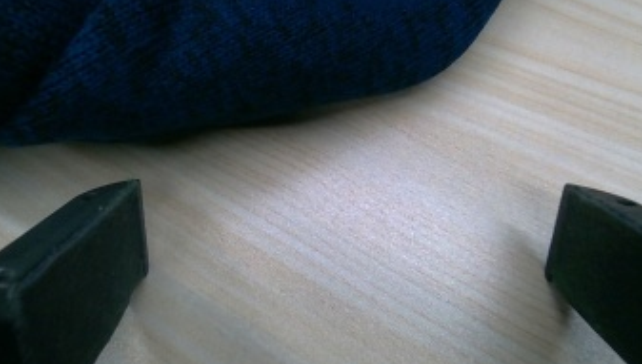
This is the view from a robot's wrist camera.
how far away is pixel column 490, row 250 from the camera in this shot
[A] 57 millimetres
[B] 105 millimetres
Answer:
B
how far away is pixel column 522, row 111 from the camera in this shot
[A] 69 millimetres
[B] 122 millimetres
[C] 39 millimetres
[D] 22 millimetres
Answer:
B
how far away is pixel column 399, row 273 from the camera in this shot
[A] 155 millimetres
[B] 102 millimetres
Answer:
B
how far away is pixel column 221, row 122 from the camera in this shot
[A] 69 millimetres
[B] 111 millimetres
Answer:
B
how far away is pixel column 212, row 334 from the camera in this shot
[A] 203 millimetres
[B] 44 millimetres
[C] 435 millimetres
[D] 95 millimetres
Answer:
D
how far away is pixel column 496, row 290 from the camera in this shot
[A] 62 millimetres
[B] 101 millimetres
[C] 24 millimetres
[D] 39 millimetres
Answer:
B
